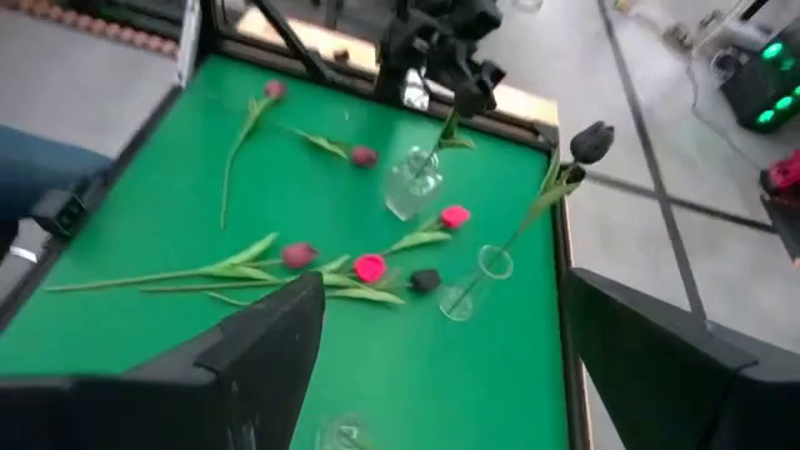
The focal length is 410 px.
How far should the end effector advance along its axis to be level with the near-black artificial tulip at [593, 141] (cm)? About 30.8 cm.
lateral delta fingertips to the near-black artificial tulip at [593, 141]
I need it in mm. 182 mm right.
